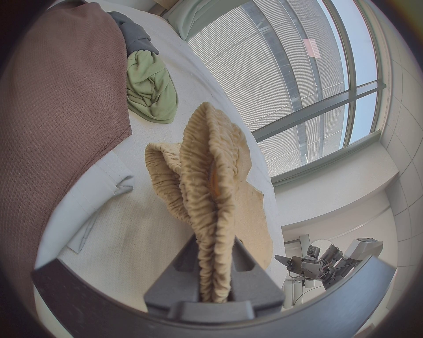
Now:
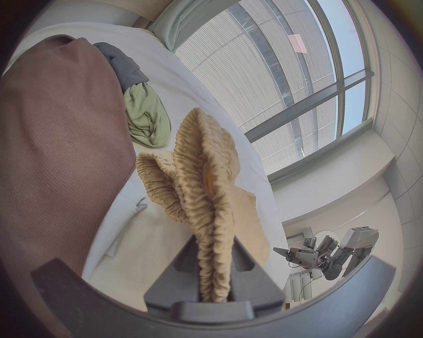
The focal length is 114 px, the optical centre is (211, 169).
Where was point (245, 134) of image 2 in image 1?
[252, 133]
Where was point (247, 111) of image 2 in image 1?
[255, 111]
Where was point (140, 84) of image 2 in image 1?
[148, 51]
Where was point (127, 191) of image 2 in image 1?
[107, 163]
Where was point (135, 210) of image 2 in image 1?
[113, 191]
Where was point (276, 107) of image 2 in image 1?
[283, 111]
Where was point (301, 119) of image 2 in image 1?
[308, 125]
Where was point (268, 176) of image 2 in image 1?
[271, 178]
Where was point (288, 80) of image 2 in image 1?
[299, 83]
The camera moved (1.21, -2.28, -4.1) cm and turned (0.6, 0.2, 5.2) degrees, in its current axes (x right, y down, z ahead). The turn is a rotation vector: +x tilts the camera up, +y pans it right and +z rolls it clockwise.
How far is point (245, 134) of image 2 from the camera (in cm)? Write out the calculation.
Same point in image 1: (252, 133)
Lens distortion: small
Without the rotation = (252, 133) rotated by (-0.6, -0.2, -5.2) degrees = (248, 131)
Parallax in x = 248 - 245 = 3 px, too small to triangulate
Depth ≈ 149.1 cm
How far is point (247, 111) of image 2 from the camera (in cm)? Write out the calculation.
Same point in image 1: (255, 111)
Lens distortion: too large to triangulate
Depth ≈ 125.2 cm
